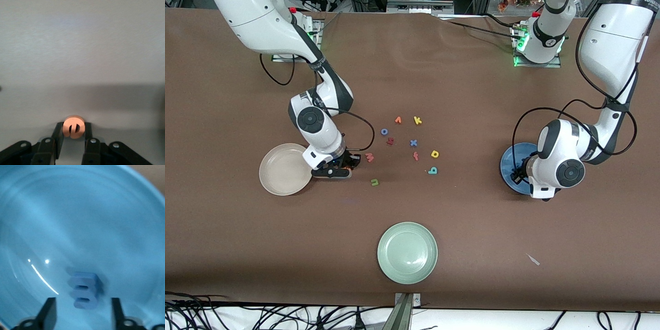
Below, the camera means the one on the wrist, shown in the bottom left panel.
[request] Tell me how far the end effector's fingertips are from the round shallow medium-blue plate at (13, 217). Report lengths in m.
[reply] That's about 0.101 meters.
